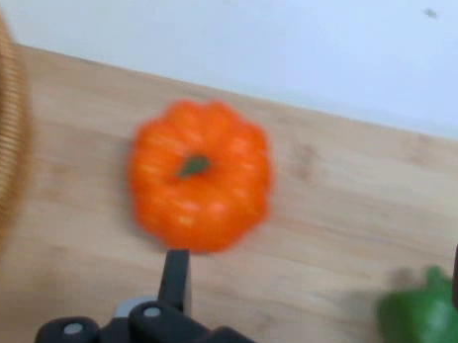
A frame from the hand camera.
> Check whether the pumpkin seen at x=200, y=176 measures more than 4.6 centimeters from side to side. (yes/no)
Yes
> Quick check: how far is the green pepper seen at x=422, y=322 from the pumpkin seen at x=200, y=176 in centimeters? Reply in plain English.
Straight-line distance, the green pepper seen at x=422, y=322 to the pumpkin seen at x=200, y=176: 12.4 centimeters.
